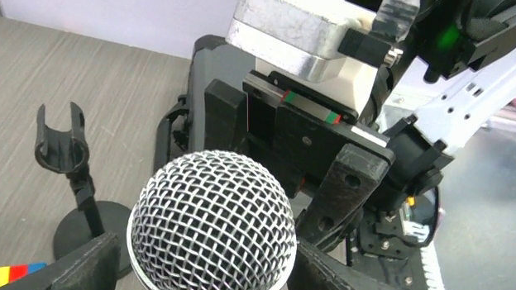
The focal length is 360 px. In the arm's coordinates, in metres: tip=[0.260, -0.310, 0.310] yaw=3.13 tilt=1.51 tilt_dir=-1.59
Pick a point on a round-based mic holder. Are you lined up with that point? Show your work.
Round-based mic holder: at (61, 150)
Spot straight below the gripper: (199, 241)
Gap right in the picture ≈ -0.103 m
Gap up in the picture ≈ 0.122 m
Picture right, in the arm's axes = (cos(yaw), sin(yaw)) = (cos(3.13), sin(3.13)) = (-1.000, 0.012)
Picture up, in the arm's axes = (-sin(yaw), cos(yaw)) = (-0.012, -1.000)
Move = gap right × picture right + gap up × picture up = -0.103 × (-1.000, 0.012) + 0.122 × (-0.012, -1.000) = (0.102, -0.123) m
Goal = tip + move = (0.260, -0.310) + (0.102, -0.123) = (0.362, -0.433) m
Length of the move = √(0.102² + (-0.123)²) = 0.160 m
Lined up (within 0.02 m)? 0.160 ≥ 0.02, so no
